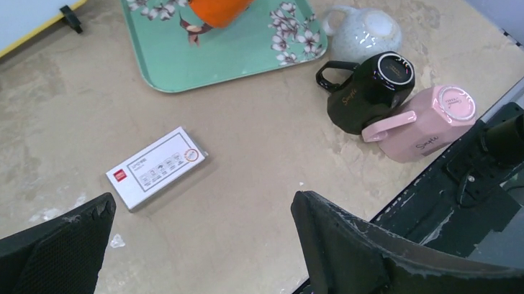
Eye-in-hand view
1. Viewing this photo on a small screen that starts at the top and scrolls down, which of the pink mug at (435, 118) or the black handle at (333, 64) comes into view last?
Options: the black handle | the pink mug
the pink mug
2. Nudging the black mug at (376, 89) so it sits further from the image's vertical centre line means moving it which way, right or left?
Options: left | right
right
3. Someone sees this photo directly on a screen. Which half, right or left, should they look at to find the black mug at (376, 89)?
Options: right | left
right
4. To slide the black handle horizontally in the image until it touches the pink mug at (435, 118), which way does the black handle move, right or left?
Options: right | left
right
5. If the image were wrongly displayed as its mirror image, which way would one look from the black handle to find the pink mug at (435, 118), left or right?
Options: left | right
left
